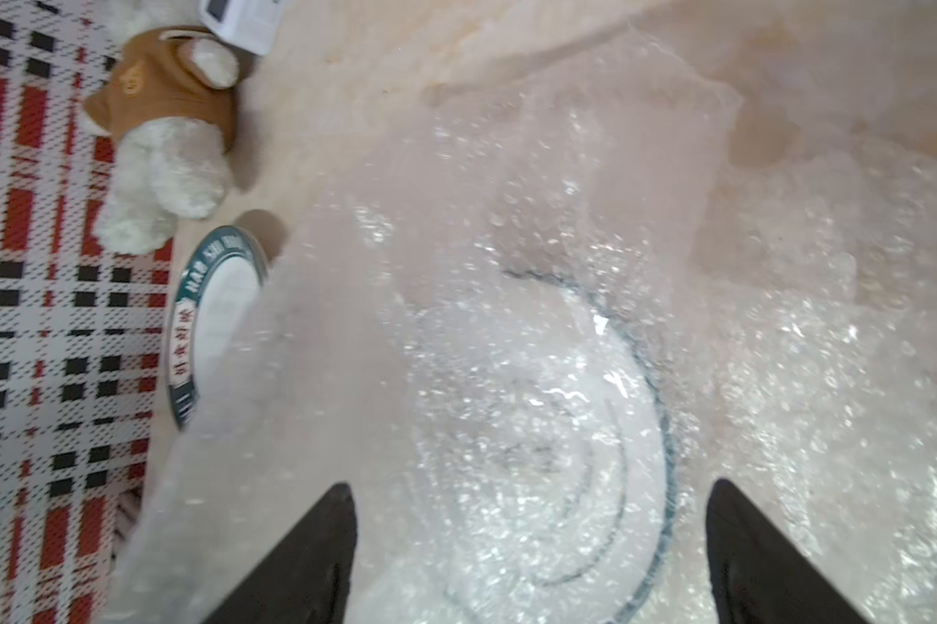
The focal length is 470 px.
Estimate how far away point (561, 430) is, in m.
0.255
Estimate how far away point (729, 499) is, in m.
0.098
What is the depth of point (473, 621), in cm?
27.5
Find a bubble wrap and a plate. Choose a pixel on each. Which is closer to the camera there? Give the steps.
Bubble wrap: pixel (533, 450), depth ≈ 26.3 cm
Plate: pixel (224, 271), depth ≈ 49.6 cm
Compare the depths: 26.3 < 49.6
Answer: bubble wrap
